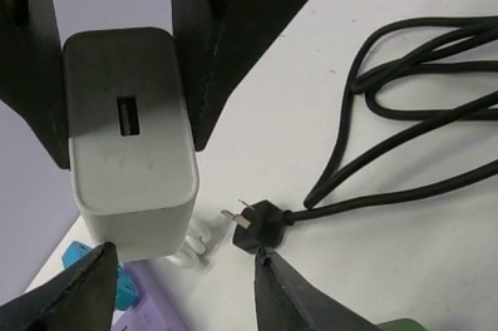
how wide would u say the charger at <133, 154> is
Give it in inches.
1.2in
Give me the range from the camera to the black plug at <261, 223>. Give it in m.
0.351m
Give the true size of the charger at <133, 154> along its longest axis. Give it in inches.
2.6in
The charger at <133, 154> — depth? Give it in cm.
12.1cm
